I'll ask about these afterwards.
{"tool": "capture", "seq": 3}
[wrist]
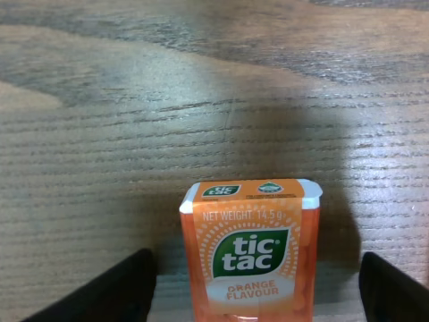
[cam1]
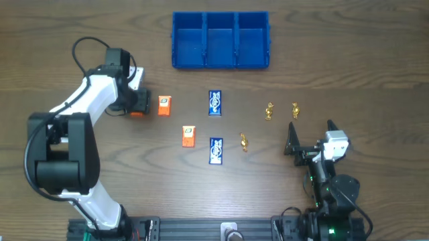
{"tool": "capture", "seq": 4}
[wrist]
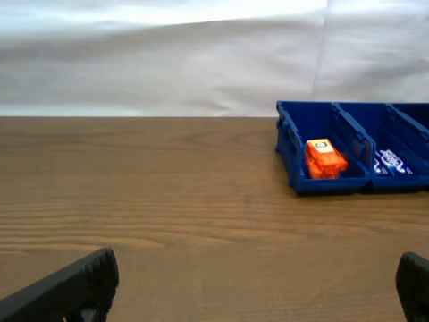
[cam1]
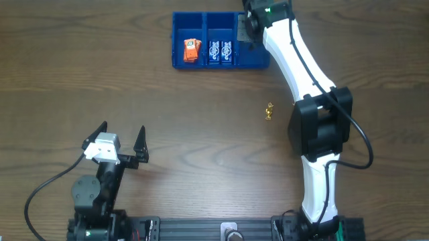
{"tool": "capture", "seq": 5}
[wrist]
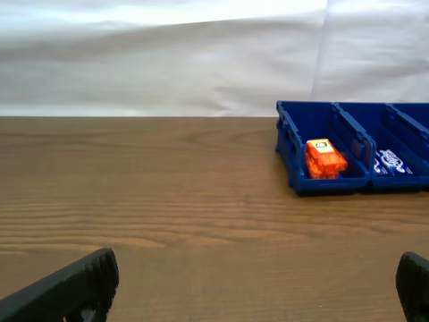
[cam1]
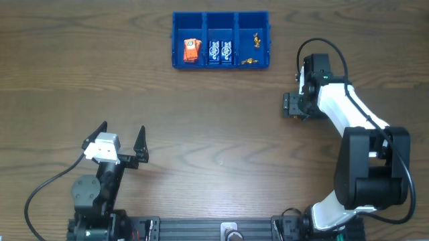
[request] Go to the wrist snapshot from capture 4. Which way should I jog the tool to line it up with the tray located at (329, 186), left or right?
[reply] right
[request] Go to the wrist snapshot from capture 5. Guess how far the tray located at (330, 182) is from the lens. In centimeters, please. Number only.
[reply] 37.7
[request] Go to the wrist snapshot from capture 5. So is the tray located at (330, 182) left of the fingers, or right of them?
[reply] right
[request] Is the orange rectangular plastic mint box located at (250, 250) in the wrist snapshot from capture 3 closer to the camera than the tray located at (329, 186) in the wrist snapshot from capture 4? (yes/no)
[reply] yes
